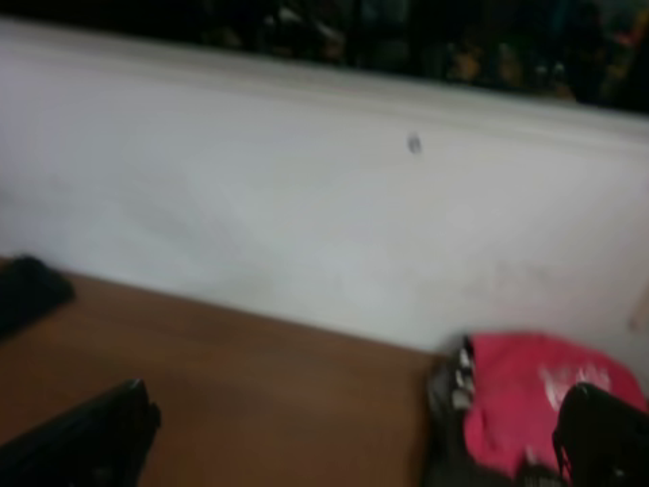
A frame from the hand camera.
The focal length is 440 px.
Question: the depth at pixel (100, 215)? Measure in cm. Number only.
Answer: 71.6

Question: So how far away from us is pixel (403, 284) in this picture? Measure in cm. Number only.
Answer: 64.0

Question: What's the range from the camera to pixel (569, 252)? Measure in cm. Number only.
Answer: 54.5

